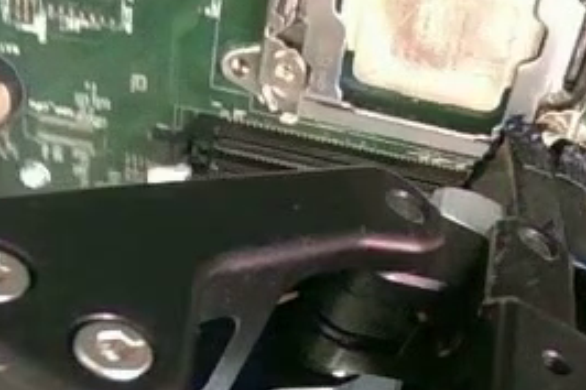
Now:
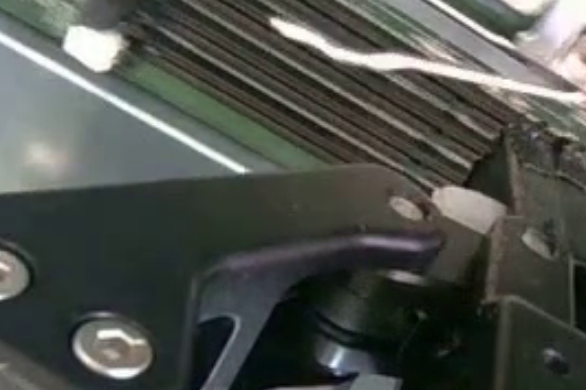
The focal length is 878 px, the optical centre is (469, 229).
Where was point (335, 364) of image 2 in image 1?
moved
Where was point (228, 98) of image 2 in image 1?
hidden
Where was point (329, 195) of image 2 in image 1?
on the gripper
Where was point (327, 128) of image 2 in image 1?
hidden
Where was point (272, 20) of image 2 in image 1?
hidden
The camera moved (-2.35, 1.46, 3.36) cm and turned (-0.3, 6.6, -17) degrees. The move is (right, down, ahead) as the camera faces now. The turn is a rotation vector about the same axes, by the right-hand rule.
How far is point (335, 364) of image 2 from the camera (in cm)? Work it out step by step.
In image 1: it moved, so can't triangulate
Depth ~ 10.7 cm
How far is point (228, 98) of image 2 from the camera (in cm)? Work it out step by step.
In image 1: hidden, so can't triangulate
Depth ~ 21.2 cm
